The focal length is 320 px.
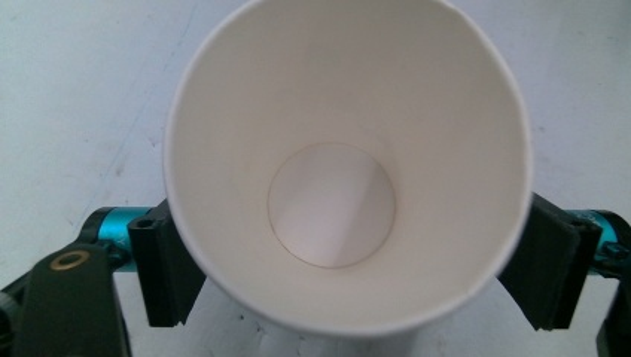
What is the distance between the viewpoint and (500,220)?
6.5 centimetres

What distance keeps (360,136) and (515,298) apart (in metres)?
0.079

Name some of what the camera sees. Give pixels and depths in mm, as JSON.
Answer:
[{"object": "paper cup", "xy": [335, 185], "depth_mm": 141}]

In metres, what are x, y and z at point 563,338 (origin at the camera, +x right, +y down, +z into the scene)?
(0.096, 0.062, 0.124)

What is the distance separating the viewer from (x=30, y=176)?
14.4 cm

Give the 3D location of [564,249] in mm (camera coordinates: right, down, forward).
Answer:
(54, 15, 69)

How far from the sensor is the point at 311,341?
0.125 meters

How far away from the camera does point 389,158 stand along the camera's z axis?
135mm

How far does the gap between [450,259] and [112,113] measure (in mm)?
158

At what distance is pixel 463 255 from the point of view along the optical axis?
0.067 m

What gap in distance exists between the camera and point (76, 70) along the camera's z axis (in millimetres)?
159

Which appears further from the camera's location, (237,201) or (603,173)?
(603,173)

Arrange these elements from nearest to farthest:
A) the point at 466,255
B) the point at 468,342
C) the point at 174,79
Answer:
the point at 466,255 → the point at 468,342 → the point at 174,79

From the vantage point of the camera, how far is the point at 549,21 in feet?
0.534

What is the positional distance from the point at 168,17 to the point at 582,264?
19.4 cm

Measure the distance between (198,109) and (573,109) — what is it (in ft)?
0.547

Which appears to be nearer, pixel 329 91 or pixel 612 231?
pixel 612 231

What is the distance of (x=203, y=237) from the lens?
0.063 metres
